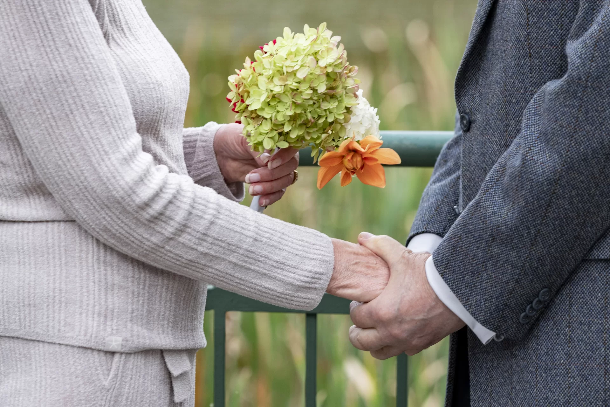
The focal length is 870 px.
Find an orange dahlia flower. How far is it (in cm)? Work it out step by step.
Position in the image: (357, 162)
Edge pixels: (318, 171), (398, 155)
Span in the image = √((398 - 318)² + (171 - 155)²) = 82 px
Physical span ≈ 7.6 cm
Distance = focal length · physical span / span in the image = 870 · 7.6 / 82 = 80.6 cm
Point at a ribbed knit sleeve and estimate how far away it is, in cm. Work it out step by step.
Position in the image: (207, 161)
Edge pixels: (188, 127), (237, 201)
Span in the image = √((237 - 188)² + (201 - 127)²) = 89 px
Physical span ≈ 9.5 cm
Distance = focal length · physical span / span in the image = 870 · 9.5 / 89 = 92.9 cm
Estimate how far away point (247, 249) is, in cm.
75.6
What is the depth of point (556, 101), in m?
0.70
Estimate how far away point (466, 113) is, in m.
0.80
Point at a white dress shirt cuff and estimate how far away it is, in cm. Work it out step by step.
Position in the image: (444, 289)
Edge pixels: (415, 235), (485, 344)
Span in the image = √((485 - 415)² + (344 - 235)²) = 130 px
Physical span ≈ 11.6 cm
Distance = focal length · physical span / span in the image = 870 · 11.6 / 130 = 77.6 cm
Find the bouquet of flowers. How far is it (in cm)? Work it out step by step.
Position in the image: (310, 105)
Edge pixels: (254, 53), (385, 181)
Span in the image = √((385 - 254)² + (181 - 53)²) = 183 px
Physical span ≈ 16.2 cm
Distance = focal length · physical span / span in the image = 870 · 16.2 / 183 = 77.0 cm
